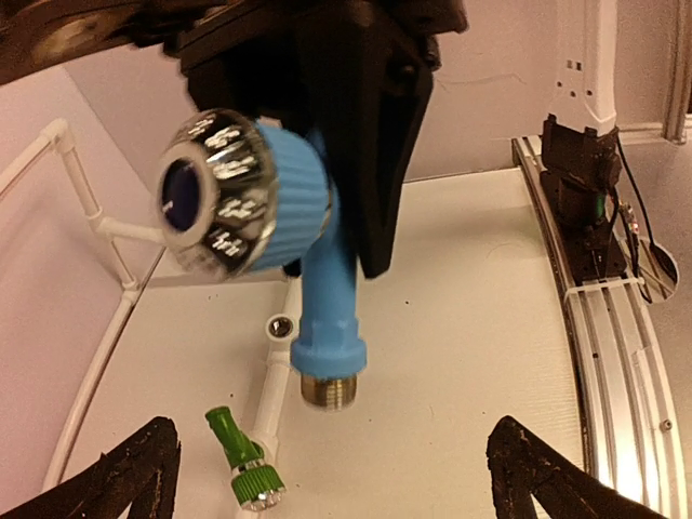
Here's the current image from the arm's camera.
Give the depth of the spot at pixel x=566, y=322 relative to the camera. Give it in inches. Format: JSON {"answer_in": 13.4}
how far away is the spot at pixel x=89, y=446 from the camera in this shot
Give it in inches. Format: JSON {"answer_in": 17.3}
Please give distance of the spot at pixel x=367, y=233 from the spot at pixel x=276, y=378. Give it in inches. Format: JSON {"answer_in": 13.1}
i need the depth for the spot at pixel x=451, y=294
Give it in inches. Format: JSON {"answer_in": 16.7}
